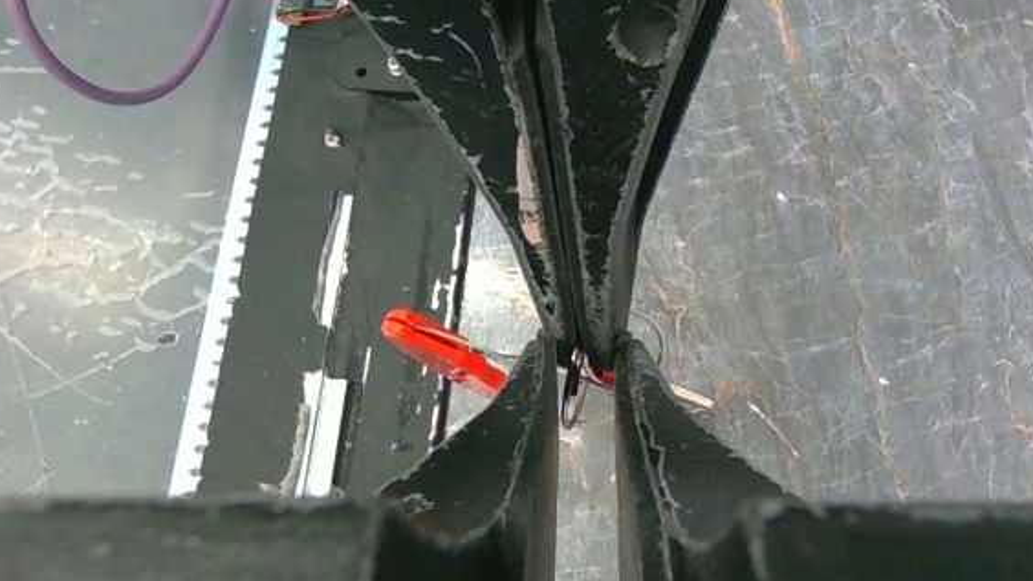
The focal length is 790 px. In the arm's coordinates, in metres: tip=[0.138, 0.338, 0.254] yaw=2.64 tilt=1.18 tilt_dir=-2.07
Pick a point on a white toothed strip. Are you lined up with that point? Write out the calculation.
White toothed strip: pixel (248, 171)
Where the gripper would land if lowered straight down: (588, 355)
Error right in the image: about -0.191 m
Error up in the image: about 0.144 m
Image right, in the arm's axes = (cos(yaw), sin(yaw)) = (cos(2.64), sin(2.64)) = (-0.877, 0.481)
Image up, in the arm's axes = (-sin(yaw), cos(yaw)) = (-0.481, -0.877)
Move = error right * image right + error up * image up = -0.191 * (-0.877, 0.481) + 0.144 * (-0.481, -0.877) = (0.098, -0.218) m
New position = tip + move = (0.138, 0.338) + (0.098, -0.218) = (0.236, 0.120) m
Distance to move = sqrt(0.098^2 + (-0.218)^2) = 0.239 m
Lined up (within 0.02 m)? 0.239 >= 0.02, so no
